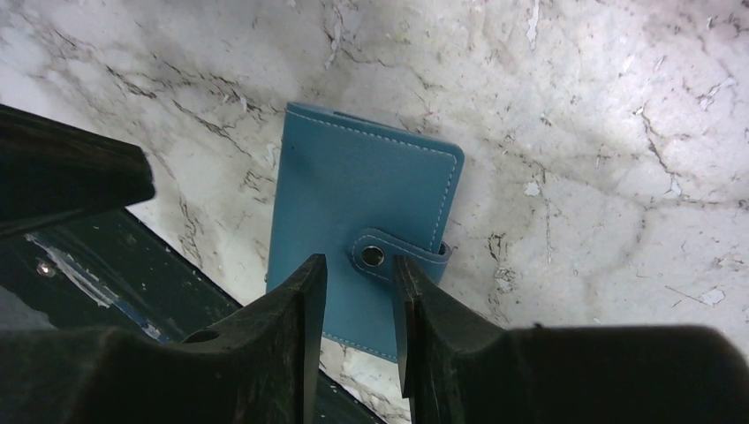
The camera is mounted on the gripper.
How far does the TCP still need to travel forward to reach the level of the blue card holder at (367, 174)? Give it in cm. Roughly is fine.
About 3 cm
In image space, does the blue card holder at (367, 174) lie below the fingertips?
No
